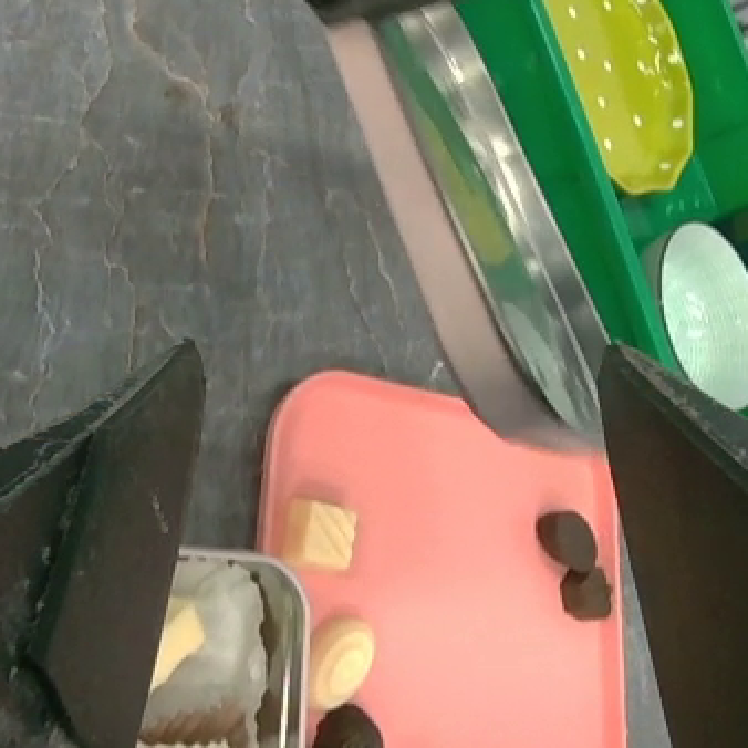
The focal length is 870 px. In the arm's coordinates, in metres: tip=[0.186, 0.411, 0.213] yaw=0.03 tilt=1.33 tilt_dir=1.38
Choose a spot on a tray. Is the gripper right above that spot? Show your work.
Tray: pixel (487, 682)
Spot straight below the gripper: (3, 480)
Error right in the image ≈ 0.224 m
Error up in the image ≈ -0.073 m
Image right, in the arm's axes = (cos(yaw), sin(yaw)) = (cos(0.03), sin(0.03)) = (1.000, 0.030)
Image up, in the arm's axes = (-sin(yaw), cos(yaw)) = (-0.030, 1.000)
Move = error right × image right + error up × image up = 0.224 × (1.000, 0.030) + (-0.073) × (-0.030, 1.000) = (0.226, -0.066) m
New position = tip + move = (0.186, 0.411) + (0.226, -0.066) = (0.412, 0.345) m
Distance to move = √(0.226² + (-0.066)²) = 0.235 m
Lined up (within 0.02 m)? 0.235 ≥ 0.02, so no
